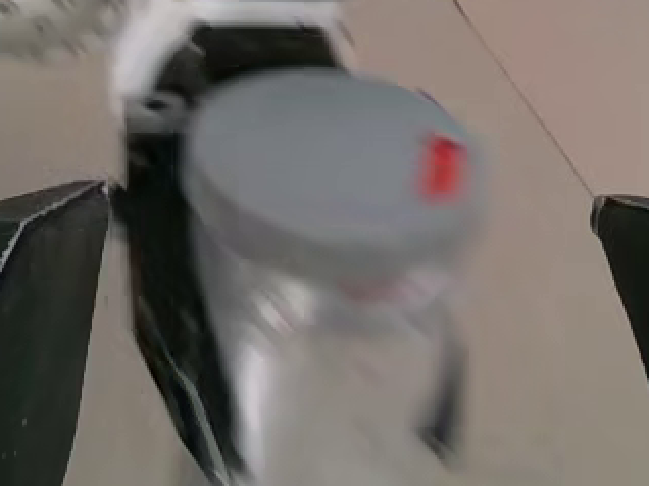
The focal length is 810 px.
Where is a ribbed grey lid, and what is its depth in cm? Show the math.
Position in the image: (325, 174)
Opposite edges: (185, 146), (476, 204)
Size in the image = sqrt((476 - 185)^2 + (204 - 146)^2) = 297 px
Physical size: about 4.5 cm
Distance from the camera = focal length * physical size / size in the image = 810 * 4.5 / 297 = 12.3 cm
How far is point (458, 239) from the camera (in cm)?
11.6
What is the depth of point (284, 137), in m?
0.127
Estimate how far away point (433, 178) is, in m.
0.121
